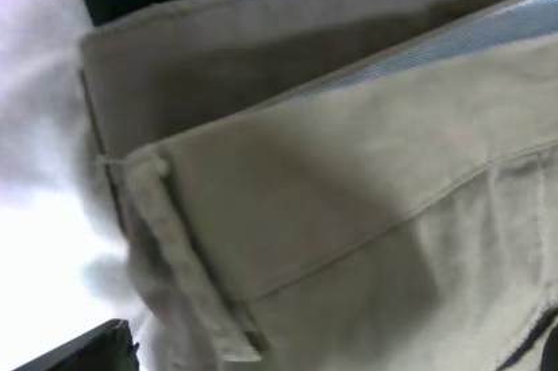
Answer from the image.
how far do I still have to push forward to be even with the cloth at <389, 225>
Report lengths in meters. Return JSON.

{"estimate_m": 0.031}

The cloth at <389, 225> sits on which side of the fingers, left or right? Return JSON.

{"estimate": "right"}

